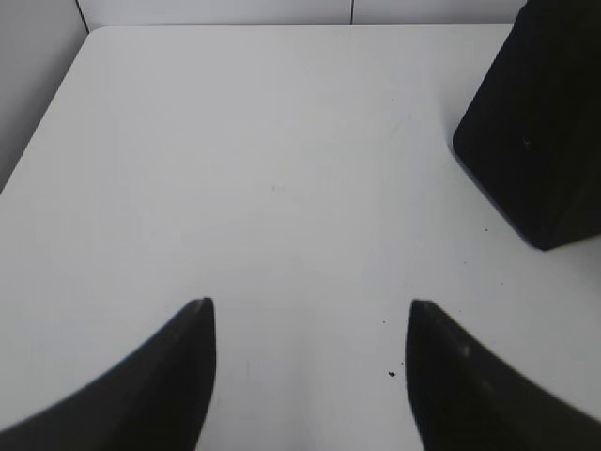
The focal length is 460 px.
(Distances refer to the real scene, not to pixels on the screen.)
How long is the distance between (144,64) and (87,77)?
0.236ft

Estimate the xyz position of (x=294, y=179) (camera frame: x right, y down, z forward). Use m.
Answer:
(-0.009, -0.033, 0.467)

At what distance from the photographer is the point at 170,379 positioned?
0.09m

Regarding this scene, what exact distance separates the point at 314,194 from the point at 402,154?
114 mm

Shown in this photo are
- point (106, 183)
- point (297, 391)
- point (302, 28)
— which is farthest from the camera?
point (302, 28)

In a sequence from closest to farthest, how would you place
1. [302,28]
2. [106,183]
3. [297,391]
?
[297,391]
[106,183]
[302,28]

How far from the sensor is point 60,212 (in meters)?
0.43

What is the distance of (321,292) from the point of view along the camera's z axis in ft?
1.24

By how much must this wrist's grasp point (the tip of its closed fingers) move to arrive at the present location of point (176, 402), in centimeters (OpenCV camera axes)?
(-2.7, 0.5, -3.0)

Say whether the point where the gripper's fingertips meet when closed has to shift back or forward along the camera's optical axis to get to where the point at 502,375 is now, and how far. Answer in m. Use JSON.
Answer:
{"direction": "back", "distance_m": 0.037}

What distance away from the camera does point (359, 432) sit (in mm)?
304

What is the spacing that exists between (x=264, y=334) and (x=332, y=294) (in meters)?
0.07

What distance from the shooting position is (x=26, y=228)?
1.376ft

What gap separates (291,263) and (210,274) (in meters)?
0.07

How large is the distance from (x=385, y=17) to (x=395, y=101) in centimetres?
20.8

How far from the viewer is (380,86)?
0.58 m

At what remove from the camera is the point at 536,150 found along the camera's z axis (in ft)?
1.25

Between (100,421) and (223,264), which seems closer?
(100,421)

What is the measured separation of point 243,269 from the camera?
0.39 meters

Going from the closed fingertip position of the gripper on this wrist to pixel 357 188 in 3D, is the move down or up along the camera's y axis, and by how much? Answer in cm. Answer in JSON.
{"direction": "up", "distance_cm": 5.7}

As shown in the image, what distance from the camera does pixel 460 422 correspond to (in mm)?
83

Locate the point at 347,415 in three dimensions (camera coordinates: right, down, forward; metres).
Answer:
(0.030, 0.136, 0.311)

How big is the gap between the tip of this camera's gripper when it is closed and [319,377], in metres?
0.23

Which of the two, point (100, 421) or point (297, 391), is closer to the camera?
point (100, 421)

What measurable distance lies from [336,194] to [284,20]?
36.4cm

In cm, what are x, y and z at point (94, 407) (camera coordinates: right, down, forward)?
(-3.2, 3.0, 7.2)

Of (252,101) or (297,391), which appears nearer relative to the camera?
(297,391)
